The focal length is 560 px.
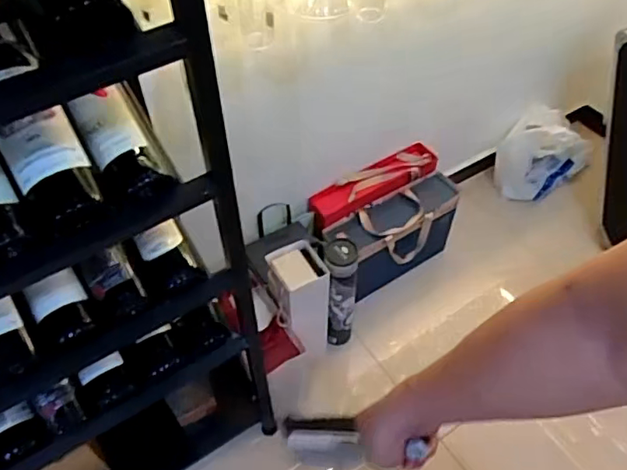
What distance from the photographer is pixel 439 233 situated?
5.219 ft

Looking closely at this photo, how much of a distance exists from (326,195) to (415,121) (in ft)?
1.479

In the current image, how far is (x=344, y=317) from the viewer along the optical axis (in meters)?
1.409

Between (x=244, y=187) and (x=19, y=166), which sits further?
(x=244, y=187)

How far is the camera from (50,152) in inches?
23.41

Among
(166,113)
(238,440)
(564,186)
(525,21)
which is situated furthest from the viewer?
(564,186)

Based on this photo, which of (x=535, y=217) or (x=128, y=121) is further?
(x=535, y=217)

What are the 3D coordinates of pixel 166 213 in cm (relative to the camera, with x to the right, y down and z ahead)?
(-17.7, -2.6, 67.2)

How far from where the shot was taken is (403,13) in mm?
1208

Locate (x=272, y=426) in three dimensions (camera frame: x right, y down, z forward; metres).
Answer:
(-0.100, 0.468, 1.369)

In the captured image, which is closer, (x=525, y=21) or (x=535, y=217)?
(x=525, y=21)

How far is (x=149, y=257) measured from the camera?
0.785 meters

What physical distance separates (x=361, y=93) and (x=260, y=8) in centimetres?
56.3

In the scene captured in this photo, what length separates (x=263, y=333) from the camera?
1295 mm

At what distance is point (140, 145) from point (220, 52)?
1.699 ft

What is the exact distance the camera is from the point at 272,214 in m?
1.415

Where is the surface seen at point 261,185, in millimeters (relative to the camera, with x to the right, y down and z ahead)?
(-150, -143, 1625)

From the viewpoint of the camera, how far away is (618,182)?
1.577m

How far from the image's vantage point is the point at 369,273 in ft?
5.133

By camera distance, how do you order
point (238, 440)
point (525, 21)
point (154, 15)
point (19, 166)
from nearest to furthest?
point (19, 166) < point (154, 15) < point (238, 440) < point (525, 21)

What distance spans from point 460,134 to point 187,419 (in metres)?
1.262

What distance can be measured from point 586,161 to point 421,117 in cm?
60.4

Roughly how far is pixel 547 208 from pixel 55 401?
5.122 ft
